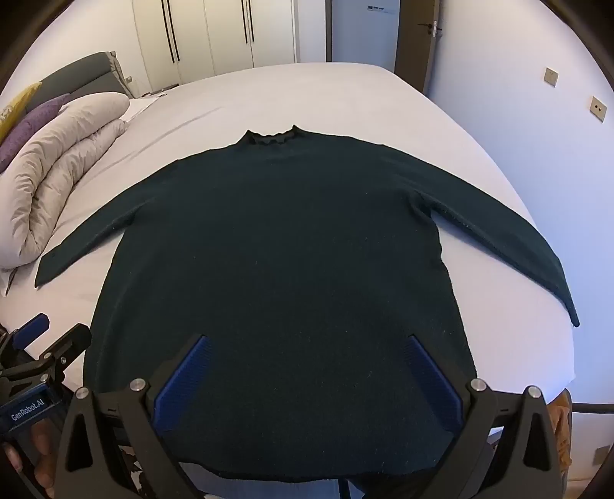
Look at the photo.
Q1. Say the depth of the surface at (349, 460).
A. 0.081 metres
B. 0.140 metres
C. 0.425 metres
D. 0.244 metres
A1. B. 0.140 metres

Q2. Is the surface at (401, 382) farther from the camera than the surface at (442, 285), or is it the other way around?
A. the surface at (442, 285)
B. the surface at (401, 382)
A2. A. the surface at (442, 285)

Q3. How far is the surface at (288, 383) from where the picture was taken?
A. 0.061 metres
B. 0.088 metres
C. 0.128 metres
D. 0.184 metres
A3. D. 0.184 metres

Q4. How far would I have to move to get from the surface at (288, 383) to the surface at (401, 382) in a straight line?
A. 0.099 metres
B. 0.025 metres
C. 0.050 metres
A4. A. 0.099 metres

